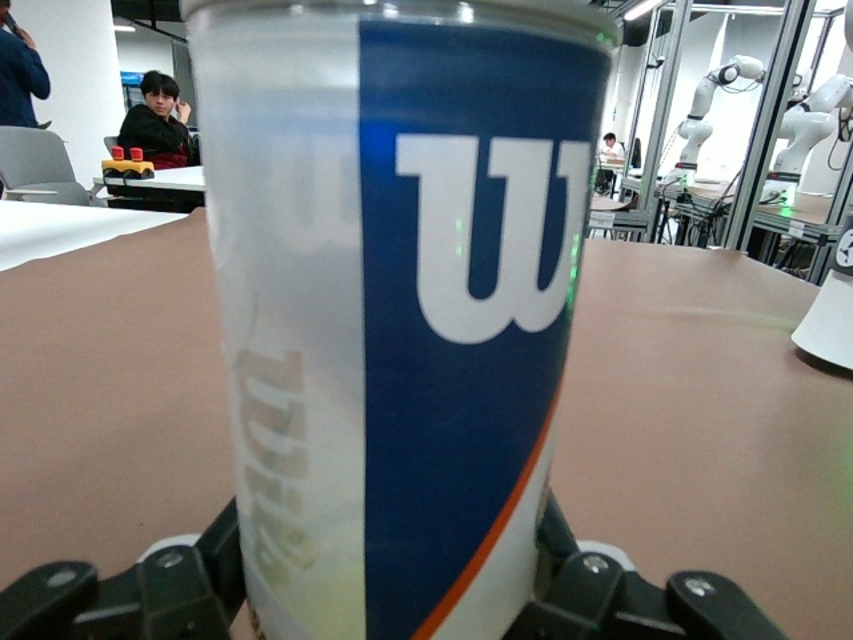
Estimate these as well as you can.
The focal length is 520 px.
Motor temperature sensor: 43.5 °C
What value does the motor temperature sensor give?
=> 43.5 °C
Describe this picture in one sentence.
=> A clear cylindrical container with a blue and white label stands close to the camera between two black gripper fingers, with a brown tabletop, people and white robot arms in the background.
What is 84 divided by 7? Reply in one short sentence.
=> 84 divided by 7 is 12.
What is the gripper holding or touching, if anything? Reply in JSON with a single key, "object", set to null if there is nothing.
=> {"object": "clear cylindrical container with a blue and white label"}
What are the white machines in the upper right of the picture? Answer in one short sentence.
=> They are robot arms.
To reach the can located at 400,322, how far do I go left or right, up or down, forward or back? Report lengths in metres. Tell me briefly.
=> Estimate: 0.006m right, 0.071m up and 0.086m back.
